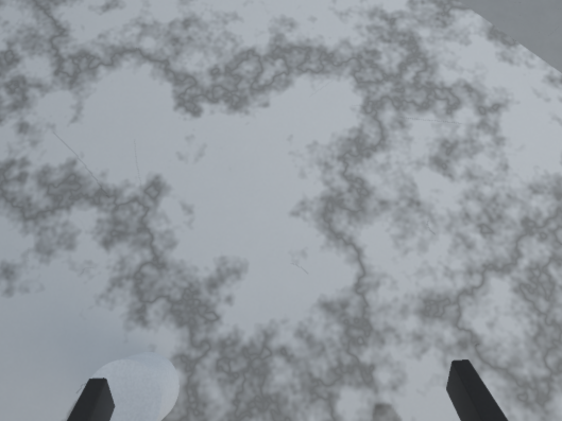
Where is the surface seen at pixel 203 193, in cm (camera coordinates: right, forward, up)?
(-2.9, 15.7, 0.6)

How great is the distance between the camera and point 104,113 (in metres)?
0.17

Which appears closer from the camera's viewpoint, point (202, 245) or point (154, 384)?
point (154, 384)

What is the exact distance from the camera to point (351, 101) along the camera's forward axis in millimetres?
166

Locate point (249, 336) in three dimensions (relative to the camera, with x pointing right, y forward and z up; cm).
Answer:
(-1.1, 14.5, -4.4)

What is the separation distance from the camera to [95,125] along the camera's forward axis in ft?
0.54

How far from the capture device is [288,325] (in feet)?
0.48

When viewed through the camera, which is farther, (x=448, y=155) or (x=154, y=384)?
(x=448, y=155)

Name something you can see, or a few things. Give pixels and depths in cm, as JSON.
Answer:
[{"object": "cap", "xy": [138, 395], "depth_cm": 12.0}]

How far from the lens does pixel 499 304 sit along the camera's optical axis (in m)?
0.15

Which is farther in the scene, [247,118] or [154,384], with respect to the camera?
[247,118]

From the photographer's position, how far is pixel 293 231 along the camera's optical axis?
15.4cm

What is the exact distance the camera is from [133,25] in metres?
0.17

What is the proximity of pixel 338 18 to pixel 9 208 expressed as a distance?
0.496 ft

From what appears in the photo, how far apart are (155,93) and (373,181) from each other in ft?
0.31

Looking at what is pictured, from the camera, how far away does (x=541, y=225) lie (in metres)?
0.15

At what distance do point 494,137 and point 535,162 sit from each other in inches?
0.71

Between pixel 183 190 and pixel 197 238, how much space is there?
1.9 cm
